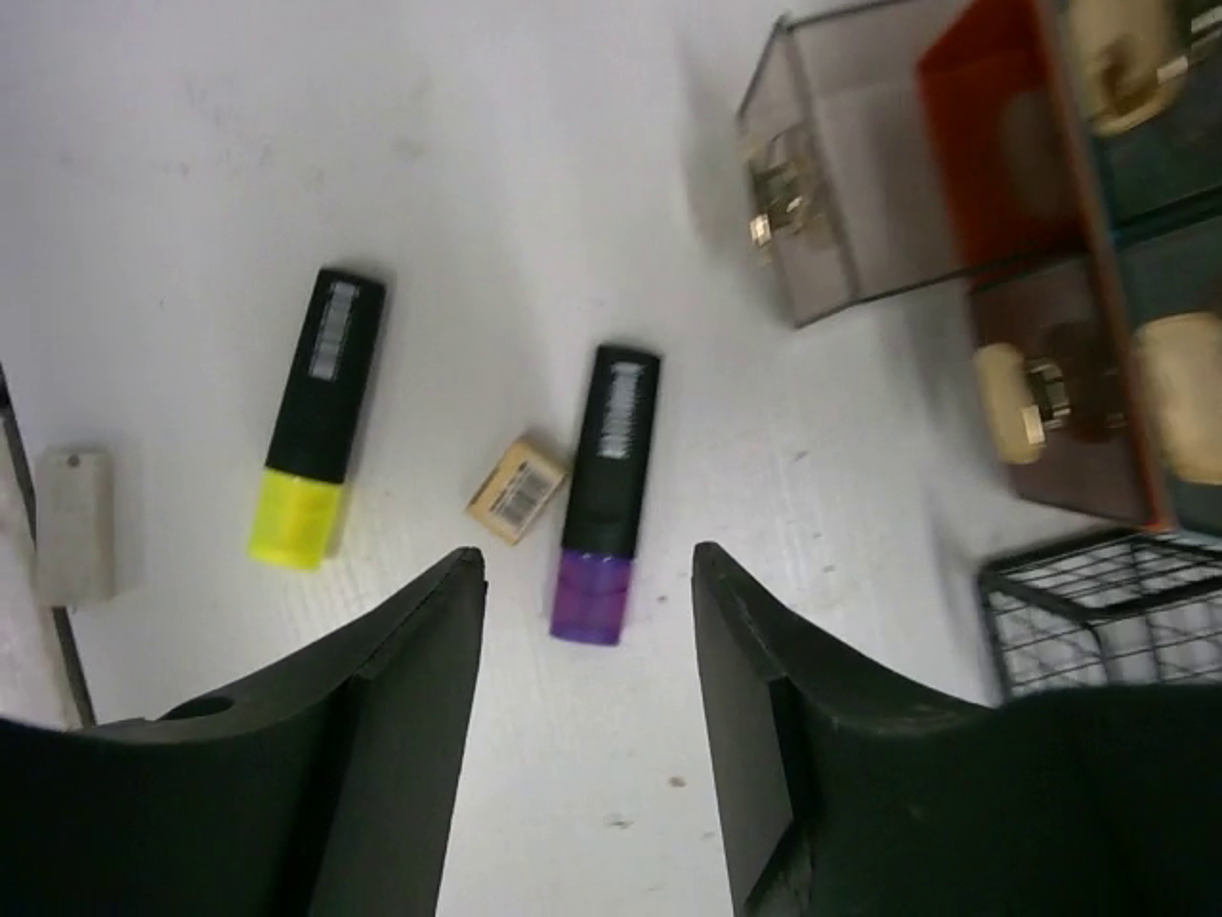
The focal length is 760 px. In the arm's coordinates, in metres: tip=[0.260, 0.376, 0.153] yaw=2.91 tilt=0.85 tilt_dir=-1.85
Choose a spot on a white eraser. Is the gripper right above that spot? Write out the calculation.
White eraser: pixel (73, 482)
Going straight down, the gripper lands at: (586, 512)
Error right in the image: about -0.179 m
Error up in the image: about 0.012 m
Image right, in the arm's axes = (cos(yaw), sin(yaw)) = (cos(2.91), sin(2.91)) = (-0.973, 0.230)
Image up, in the arm's axes = (-sin(yaw), cos(yaw)) = (-0.230, -0.973)
Move = error right * image right + error up * image up = -0.179 * (-0.973, 0.230) + 0.012 * (-0.230, -0.973) = (0.171, -0.053) m
Goal = tip + move = (0.260, 0.376) + (0.171, -0.053) = (0.431, 0.323) m
Distance to move = sqrt(0.171^2 + (-0.053)^2) = 0.179 m
Lined up (within 0.02 m)? 0.179 >= 0.02, so no
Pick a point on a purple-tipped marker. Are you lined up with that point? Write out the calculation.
Purple-tipped marker: pixel (617, 428)
Going straight down, the gripper lands at: (586, 512)
Error right in the image: about 0.012 m
Error up in the image: about 0.028 m
Image right, in the arm's axes = (cos(yaw), sin(yaw)) = (cos(2.91), sin(2.91)) = (-0.973, 0.230)
Image up, in the arm's axes = (-sin(yaw), cos(yaw)) = (-0.230, -0.973)
Move = error right * image right + error up * image up = 0.012 * (-0.973, 0.230) + 0.028 * (-0.230, -0.973) = (-0.018, -0.024) m
Goal = tip + move = (0.260, 0.376) + (-0.018, -0.024) = (0.242, 0.352) m
Distance to move = sqrt((-0.018)^2 + (-0.024)^2) = 0.030 m
Lined up (within 0.02 m)? 0.030 >= 0.02, so no
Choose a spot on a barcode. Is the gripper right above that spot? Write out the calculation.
Barcode: pixel (325, 363)
Going straight down, the gripper lands at: (586, 512)
Error right in the image: about -0.088 m
Error up in the image: about 0.052 m
Image right, in the arm's axes = (cos(yaw), sin(yaw)) = (cos(2.91), sin(2.91)) = (-0.973, 0.230)
Image up, in the arm's axes = (-sin(yaw), cos(yaw)) = (-0.230, -0.973)
Move = error right * image right + error up * image up = -0.088 * (-0.973, 0.230) + 0.052 * (-0.230, -0.973) = (0.074, -0.071) m
Goal = tip + move = (0.260, 0.376) + (0.074, -0.071) = (0.334, 0.305) m
Distance to move = sqrt(0.074^2 + (-0.071)^2) = 0.103 m
Lined up (within 0.02 m)? 0.103 >= 0.02, so no
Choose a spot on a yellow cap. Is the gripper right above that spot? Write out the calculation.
Yellow cap: pixel (298, 507)
Going straight down, the gripper lands at: (586, 512)
Error right in the image: about -0.098 m
Error up in the image: about 0.003 m
Image right, in the arm's axes = (cos(yaw), sin(yaw)) = (cos(2.91), sin(2.91)) = (-0.973, 0.230)
Image up, in the arm's axes = (-sin(yaw), cos(yaw)) = (-0.230, -0.973)
Move = error right * image right + error up * image up = -0.098 * (-0.973, 0.230) + 0.003 * (-0.230, -0.973) = (0.095, -0.025) m
Goal = tip + move = (0.260, 0.376) + (0.095, -0.025) = (0.355, 0.351) m
Distance to move = sqrt(0.095^2 + (-0.025)^2) = 0.098 m
Lined up (within 0.02 m)? 0.098 >= 0.02, so no
